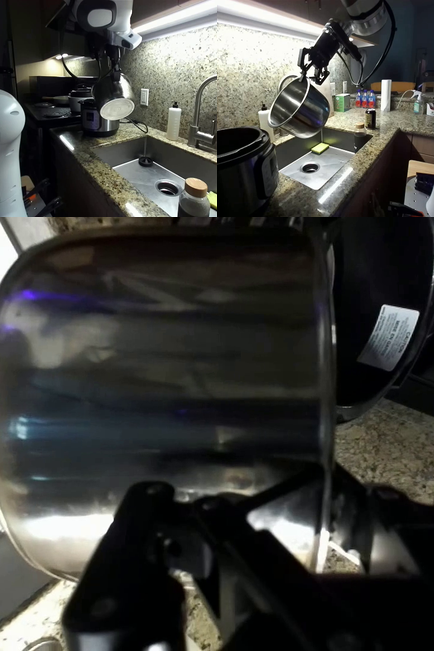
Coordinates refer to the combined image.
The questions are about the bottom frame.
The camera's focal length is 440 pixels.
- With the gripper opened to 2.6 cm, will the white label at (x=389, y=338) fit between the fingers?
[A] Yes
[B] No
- [B]
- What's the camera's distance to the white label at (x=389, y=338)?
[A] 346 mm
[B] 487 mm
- [B]
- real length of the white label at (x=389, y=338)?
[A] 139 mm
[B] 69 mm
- [B]
